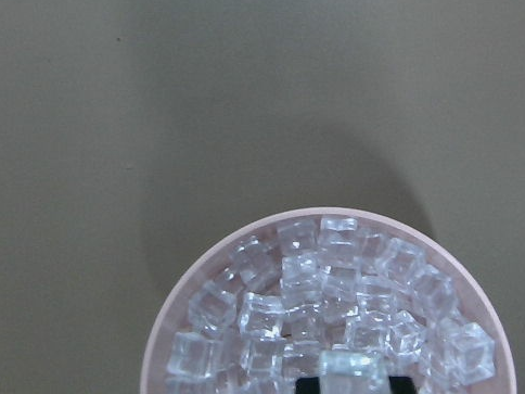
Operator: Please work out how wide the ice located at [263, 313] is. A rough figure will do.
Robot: 3 cm
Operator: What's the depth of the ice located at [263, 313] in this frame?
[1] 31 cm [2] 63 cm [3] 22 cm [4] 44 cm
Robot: 1
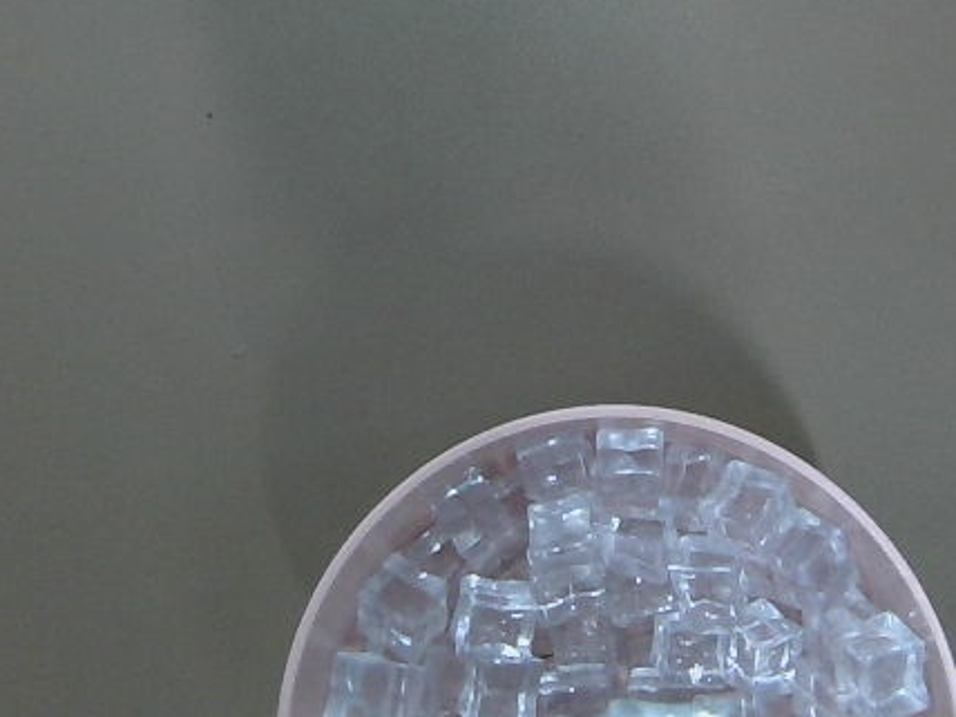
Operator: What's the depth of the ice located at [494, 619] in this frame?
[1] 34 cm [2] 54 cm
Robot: 1
